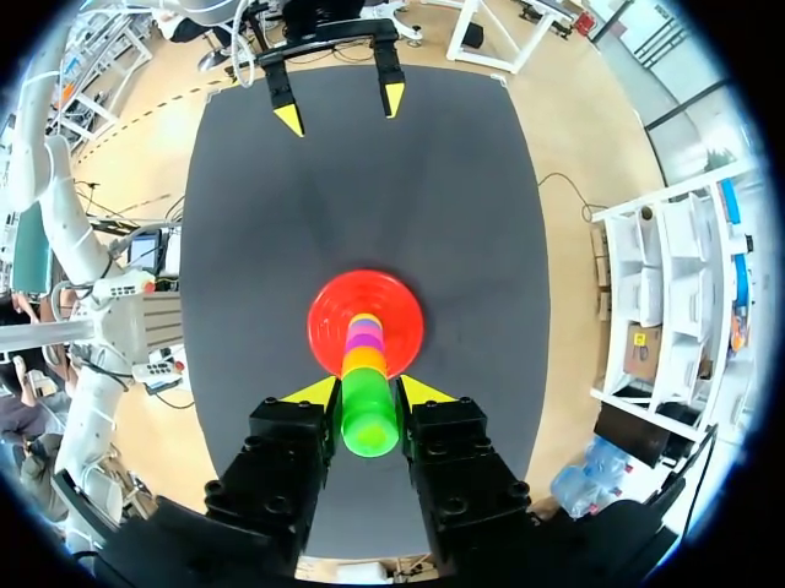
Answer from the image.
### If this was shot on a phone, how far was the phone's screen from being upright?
85°

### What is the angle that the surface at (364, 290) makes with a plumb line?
86°

